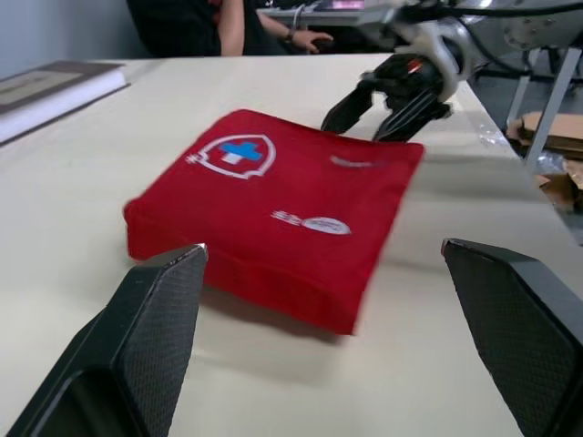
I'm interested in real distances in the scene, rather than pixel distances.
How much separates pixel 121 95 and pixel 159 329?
0.704 meters

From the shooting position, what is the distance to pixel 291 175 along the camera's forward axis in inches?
10.93

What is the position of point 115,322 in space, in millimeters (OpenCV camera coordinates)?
(-31, 18, 62)

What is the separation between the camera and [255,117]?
33.2 cm

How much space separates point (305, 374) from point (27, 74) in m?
0.866

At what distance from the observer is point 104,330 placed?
61 mm

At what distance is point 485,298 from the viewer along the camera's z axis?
82 millimetres

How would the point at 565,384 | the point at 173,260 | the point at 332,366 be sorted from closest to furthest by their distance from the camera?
the point at 565,384 < the point at 173,260 < the point at 332,366

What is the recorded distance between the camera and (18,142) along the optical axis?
53.0 centimetres

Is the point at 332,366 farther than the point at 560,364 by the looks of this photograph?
Yes

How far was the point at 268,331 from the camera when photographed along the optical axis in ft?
0.711

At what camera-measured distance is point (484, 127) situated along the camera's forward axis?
0.410 m

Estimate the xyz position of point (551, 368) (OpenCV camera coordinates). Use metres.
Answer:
(0.045, 0.026, 0.061)

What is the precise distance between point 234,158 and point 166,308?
0.742 feet

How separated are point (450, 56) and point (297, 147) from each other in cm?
16.0

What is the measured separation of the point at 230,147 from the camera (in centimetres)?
29.9

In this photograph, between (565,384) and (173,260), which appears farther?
(173,260)

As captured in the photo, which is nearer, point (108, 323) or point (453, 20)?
point (108, 323)

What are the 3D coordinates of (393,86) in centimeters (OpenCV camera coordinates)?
(9.5, -12.6, 33.4)

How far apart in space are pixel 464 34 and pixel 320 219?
0.227 metres

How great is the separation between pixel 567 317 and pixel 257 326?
181 millimetres

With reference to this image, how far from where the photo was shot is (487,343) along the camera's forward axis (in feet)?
0.268

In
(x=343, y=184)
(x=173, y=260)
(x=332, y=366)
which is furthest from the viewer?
(x=343, y=184)
